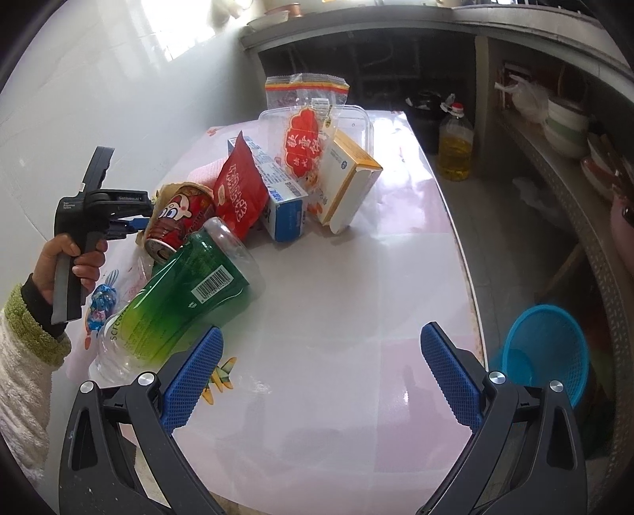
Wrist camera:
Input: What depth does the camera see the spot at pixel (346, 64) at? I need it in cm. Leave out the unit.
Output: 110.1
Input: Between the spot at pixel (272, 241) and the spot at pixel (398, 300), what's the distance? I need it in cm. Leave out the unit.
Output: 14.7
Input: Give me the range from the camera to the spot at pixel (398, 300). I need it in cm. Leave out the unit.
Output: 18.6
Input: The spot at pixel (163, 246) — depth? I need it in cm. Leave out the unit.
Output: 22.8
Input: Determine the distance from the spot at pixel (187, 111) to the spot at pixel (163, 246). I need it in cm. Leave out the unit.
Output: 64.1
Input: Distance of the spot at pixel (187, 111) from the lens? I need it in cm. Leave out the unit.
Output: 58.5
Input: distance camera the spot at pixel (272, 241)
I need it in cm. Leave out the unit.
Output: 26.1
